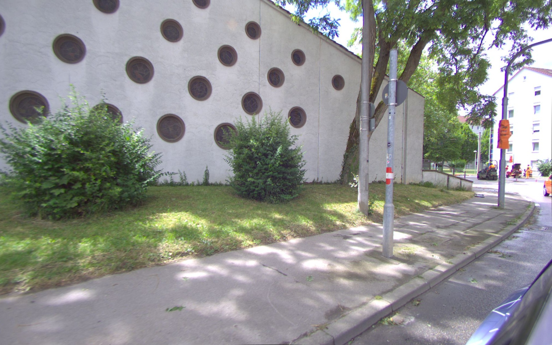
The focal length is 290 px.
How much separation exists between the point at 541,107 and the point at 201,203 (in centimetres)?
5769

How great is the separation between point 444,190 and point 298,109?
7.76 metres

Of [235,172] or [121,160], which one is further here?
[235,172]

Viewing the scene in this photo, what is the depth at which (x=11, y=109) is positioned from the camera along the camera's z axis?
8487mm

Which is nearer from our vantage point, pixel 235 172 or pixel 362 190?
pixel 362 190

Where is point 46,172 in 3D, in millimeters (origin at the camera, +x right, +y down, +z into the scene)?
(-3573, 52, 4519)

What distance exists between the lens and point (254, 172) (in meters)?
7.34

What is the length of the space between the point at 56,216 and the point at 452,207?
435 inches

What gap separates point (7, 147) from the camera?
4.64m

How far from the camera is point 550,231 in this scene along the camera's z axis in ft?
23.5

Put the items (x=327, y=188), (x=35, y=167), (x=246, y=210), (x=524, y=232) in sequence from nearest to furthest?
1. (x=35, y=167)
2. (x=246, y=210)
3. (x=524, y=232)
4. (x=327, y=188)

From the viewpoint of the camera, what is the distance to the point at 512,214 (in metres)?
9.03

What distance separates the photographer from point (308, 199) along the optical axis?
7.75 m

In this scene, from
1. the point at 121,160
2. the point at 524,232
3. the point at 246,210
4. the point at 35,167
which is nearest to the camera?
the point at 35,167

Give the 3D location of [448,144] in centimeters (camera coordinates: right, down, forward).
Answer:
(3625, -495, 5876)

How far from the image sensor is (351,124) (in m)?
10.8

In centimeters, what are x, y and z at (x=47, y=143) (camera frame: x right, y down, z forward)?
(-358, -39, 453)

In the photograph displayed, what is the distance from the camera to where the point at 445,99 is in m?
13.5

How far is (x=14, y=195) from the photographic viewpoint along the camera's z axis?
4.48m

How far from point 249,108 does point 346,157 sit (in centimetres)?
419

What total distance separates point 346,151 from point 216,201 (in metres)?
5.65

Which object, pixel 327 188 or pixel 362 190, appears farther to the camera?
pixel 327 188

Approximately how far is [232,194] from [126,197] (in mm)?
2936
